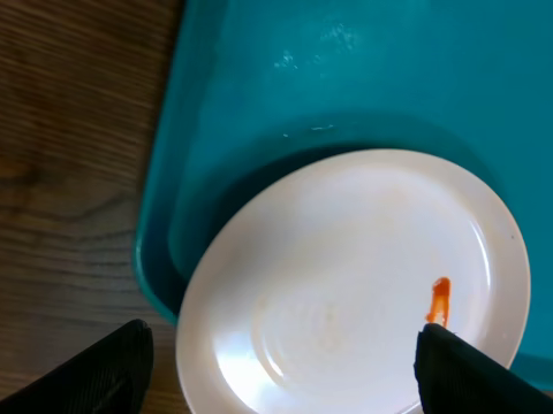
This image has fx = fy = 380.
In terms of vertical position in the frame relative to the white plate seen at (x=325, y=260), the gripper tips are further down.
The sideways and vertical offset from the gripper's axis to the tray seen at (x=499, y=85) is 104 millimeters right and 47 millimeters up.
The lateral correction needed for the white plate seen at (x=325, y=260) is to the right.
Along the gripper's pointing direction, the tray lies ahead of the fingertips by 117 millimeters.
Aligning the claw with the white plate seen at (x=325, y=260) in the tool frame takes 21 millimeters right and 35 millimeters down.
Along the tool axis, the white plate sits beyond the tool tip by 88 millimeters.
